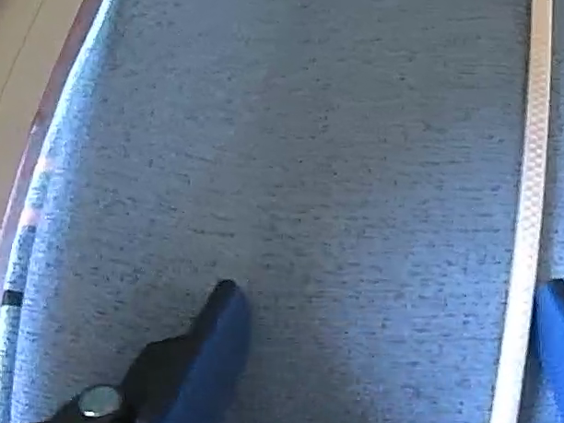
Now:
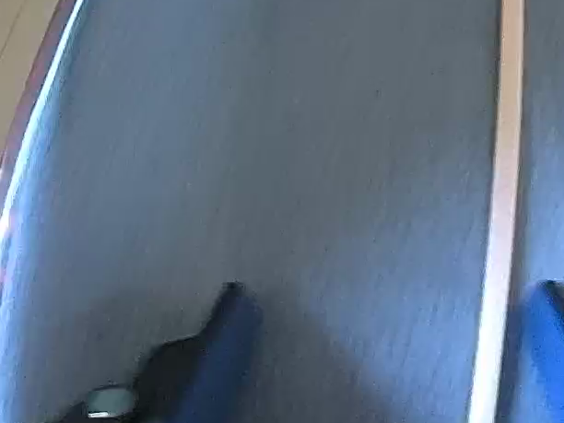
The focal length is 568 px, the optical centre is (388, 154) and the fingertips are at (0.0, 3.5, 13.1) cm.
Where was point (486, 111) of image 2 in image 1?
[516, 80]
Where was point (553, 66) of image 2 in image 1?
out of view
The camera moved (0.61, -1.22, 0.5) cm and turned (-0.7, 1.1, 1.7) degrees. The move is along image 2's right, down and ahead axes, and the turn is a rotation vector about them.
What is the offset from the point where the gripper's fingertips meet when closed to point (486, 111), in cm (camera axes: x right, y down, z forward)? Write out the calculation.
In image 1: (516, 80)
Lens distortion: small
With the camera's turn undone = (516, 80) rotated by (0.7, -1.1, -1.7) degrees = (502, 70)
Disparity in y = 70 - 111 = -41 px
Pixels from centre = 70 - 154 = -84 px
Depth = (focal length * move down - pixels from centre * move ahead) / disparity = (568 * (-1.22) - (-84) * 0.5) / (-41) = (-692.96 - (-42)) / (-41) = -650.96 / (-41) = 15.9 cm
Right of the camera = (x - centre x) * depth / focal length = (486 - 388) * 15.9 / 568 = 2.7 cm
Down from the camera = (y - centre y) * depth / focal length = (111 - 154) * 15.9 / 568 = -1.2 cm
Offset = (right, down, depth) - fingertips = (2.7, -1.2, 15.9) - (0.0, 3.5, 13.1) = (2.7, -4.7, 2.8) cm
Would closing now pinch that exact spot? no
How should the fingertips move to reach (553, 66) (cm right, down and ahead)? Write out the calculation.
In image 1: out of view, so can't triangulate
Depth by eye: about 15.7 cm
Right of the camera: about 4.7 cm
Down from the camera: about -2.5 cm
Offset = (right, down, depth) - fingertips = (4.7, -2.5, 15.7) - (0.0, 3.5, 13.1) = (4.7, -6.0, 2.6) cm
Would closing now pinch that exact spot? no
